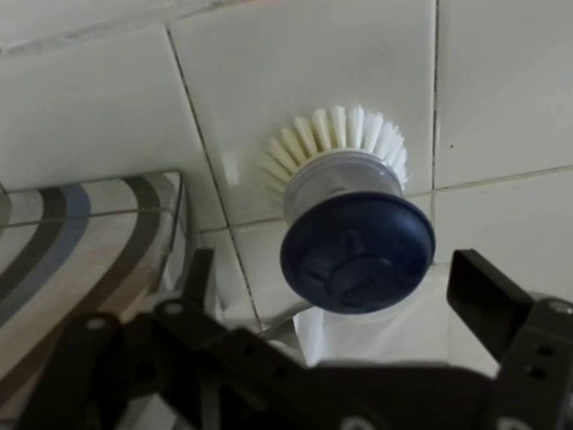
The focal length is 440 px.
Is the distance from the camera to the bench seen at x=536, y=227 smaller than the distance from the camera to the striped tissue box seen at x=48, y=263?
[A] No [B] Yes
Answer:
[A]
Is the dish brush seen at x=345, y=185 nearer the camera than the point at x=538, y=39, or is it the reverse?
[A] the point at x=538, y=39 [B] the dish brush seen at x=345, y=185
Answer:
[B]
does the camera sit more than 0.13 m from the point at x=91, y=70
[A] Yes [B] No
Answer:
[A]
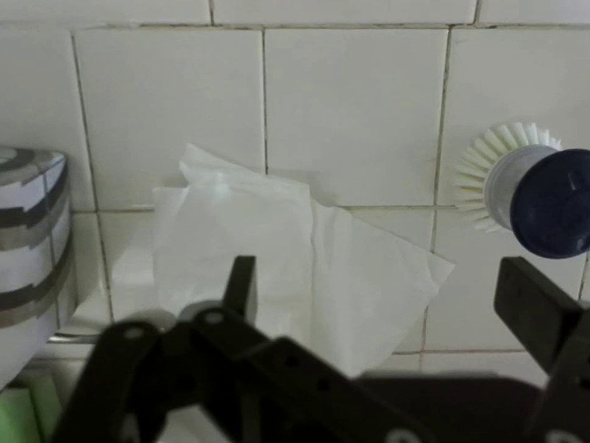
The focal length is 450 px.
Is the distance from the camera to the palm dish brush seen at x=570, y=203 smaller than the distance from the camera to the tiled counter seen at x=356, y=111?
[A] Yes [B] No
Answer:
[A]
Is the creased white sheet seen at x=238, y=246 nearer the camera than the point at x=538, y=407, or is it the reverse?
[A] the creased white sheet seen at x=238, y=246 [B] the point at x=538, y=407
Answer:
[B]
does the camera sit more than 0.17 m from the point at x=145, y=77
[A] Yes [B] No
Answer:
[A]
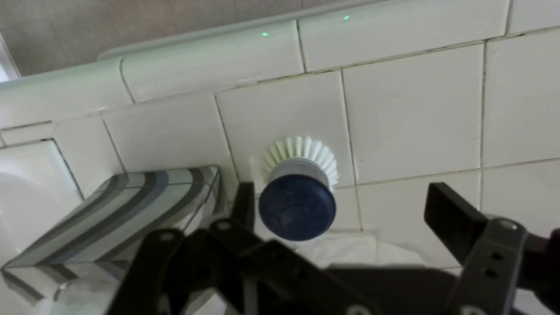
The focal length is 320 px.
does the camera sit more than 0.4 m from the tiled bench seen at x=419, y=114
[A] Yes [B] No
Answer:
[B]
